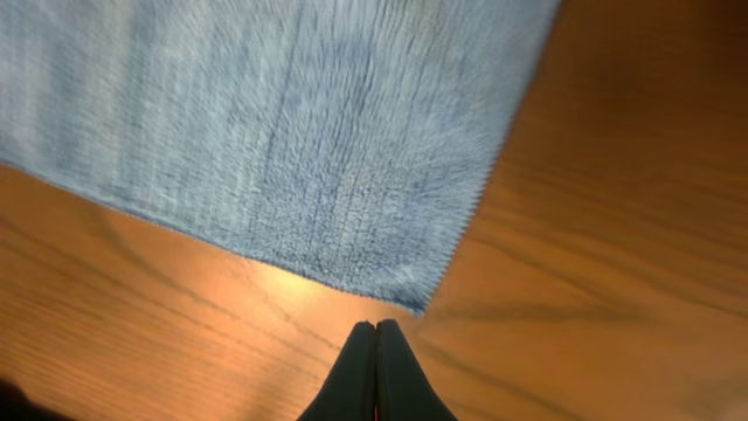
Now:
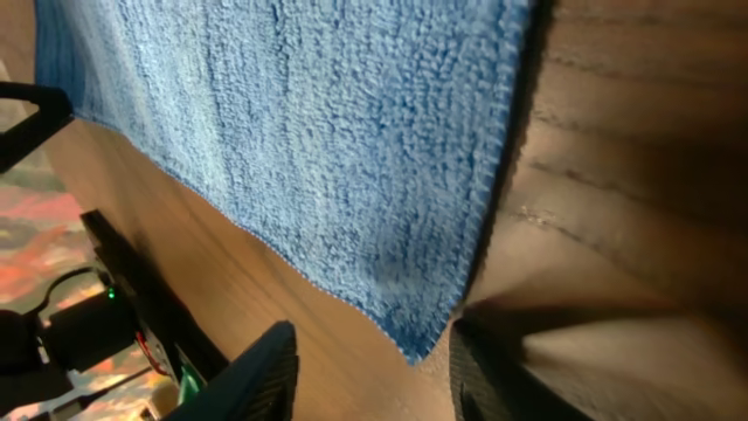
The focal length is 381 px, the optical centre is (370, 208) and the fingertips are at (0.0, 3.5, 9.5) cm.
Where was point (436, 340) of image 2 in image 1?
[428, 302]
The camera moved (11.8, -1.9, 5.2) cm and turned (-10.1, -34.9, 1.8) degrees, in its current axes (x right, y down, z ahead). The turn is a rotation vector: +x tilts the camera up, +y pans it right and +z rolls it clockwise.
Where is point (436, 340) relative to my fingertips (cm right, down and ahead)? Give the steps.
In image 1: (428, 302)
Lens distortion: small
Corrected for the turn = (428, 302) rotated by (10.1, 34.9, -1.8) degrees = (728, 244)
Shift in x = 728 - 436 = 292 px
Pixels from centre = 728 - 370 = 358 px
Depth = (focal length * move right - pixels from centre * move ahead) / shift = (381 * 11.8 - 358 * 5.2) / 292 = (4495.8 - 1861.6) / 292 = 2634.2 / 292 = 9.0 cm
Right of the camera = (x - centre x) * depth / focal length = (436 - 370) * 9.0 / 381 = 1.6 cm
Down from the camera = (y - centre y) * depth / focal length = (340 - 208) * 9.0 / 381 = 3.1 cm
Offset = (right, down, depth) - fingertips = (1.6, 3.1, 9.0) - (0.0, 3.5, 9.5) = (1.6, -0.4, -0.5) cm
Between the fingers? yes
